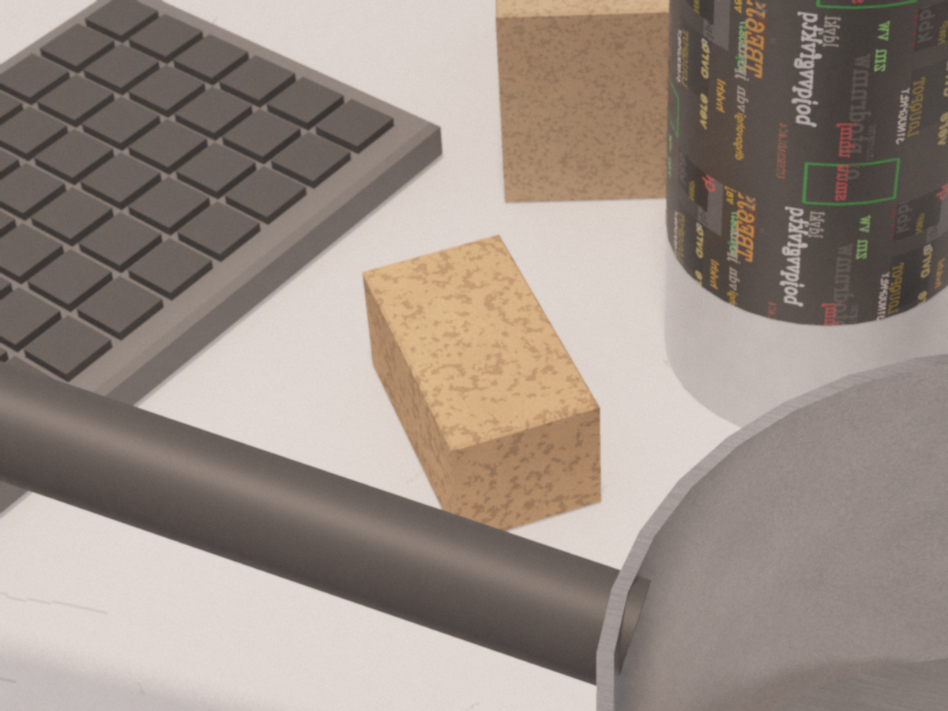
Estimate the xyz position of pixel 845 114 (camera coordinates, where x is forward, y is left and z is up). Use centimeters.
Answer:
(47.3, -8.1, 5.3)

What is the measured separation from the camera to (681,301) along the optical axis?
1.782 ft

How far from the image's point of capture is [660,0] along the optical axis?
1.885ft

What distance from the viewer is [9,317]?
0.568 m

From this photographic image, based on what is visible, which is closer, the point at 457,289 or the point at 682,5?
the point at 682,5

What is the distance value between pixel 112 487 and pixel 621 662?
9.8 centimetres

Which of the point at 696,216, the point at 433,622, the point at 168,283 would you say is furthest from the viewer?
the point at 168,283

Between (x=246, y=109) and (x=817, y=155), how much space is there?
206 mm

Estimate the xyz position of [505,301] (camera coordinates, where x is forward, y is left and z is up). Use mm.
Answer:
(537, -8, 13)

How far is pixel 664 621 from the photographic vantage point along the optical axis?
0.419 m

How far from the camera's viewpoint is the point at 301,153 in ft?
2.009

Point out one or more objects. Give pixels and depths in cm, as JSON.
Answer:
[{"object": "box", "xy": [483, 385], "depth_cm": 51.6}]

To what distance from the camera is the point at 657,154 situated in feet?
1.985

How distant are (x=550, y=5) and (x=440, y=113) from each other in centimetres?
8.4

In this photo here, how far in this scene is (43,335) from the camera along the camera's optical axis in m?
0.562

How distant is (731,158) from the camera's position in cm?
49.4

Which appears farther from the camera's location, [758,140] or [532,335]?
[532,335]

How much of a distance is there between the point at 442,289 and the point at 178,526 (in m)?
0.157
